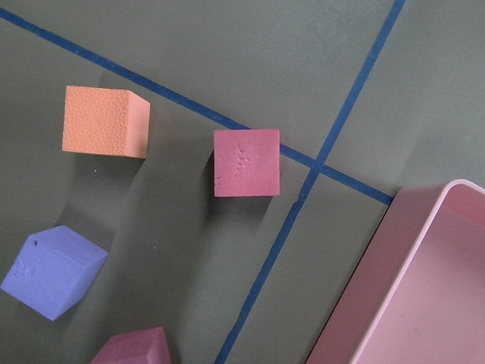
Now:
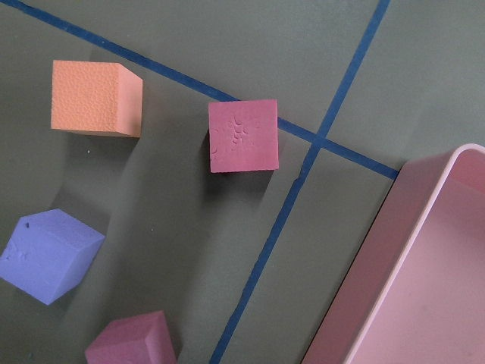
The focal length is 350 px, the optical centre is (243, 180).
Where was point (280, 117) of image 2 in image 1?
[281, 144]
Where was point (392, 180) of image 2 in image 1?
[387, 205]
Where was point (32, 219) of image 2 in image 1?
[40, 236]
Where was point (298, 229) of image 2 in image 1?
[296, 250]
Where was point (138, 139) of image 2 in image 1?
[144, 160]
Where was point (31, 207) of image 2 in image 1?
[37, 223]
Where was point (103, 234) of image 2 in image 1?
[107, 251]
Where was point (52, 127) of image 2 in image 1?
[63, 149]
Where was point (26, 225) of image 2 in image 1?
[35, 243]
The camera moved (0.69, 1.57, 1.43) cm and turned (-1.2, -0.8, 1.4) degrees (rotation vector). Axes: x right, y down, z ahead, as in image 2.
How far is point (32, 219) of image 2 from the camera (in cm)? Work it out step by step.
Same point in image 1: (40, 236)
Lens distortion: small
Corrected for the turn = (40, 236) rotated by (1.2, 0.8, -1.4) degrees = (48, 233)
Disparity in x = 48 - 32 = 16 px
Pixels from centre = 48 - 243 = -195 px
Depth = (focal length × move right - pixels from centre × move ahead) / disparity = (350 × 0.69 - (-195) × 1.43) / 16 = (241.5 - (-278.85)) / 16 = 520.35 / 16 = 32.5 cm
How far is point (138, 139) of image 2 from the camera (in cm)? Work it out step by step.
Same point in image 1: (144, 160)
Lens distortion: small
Corrected for the turn = (144, 160) rotated by (1.2, 0.8, -1.4) degrees = (149, 155)
Disparity in y = 155 - 139 = 16 px
Pixels from centre = 155 - 180 = -25 px
Depth = (focal length × move down - pixels from centre × move ahead) / disparity = (350 × 1.57 - (-25) × 1.43) / 16 = (549.5 - (-35.75)) / 16 = 585.25 / 16 = 36.6 cm
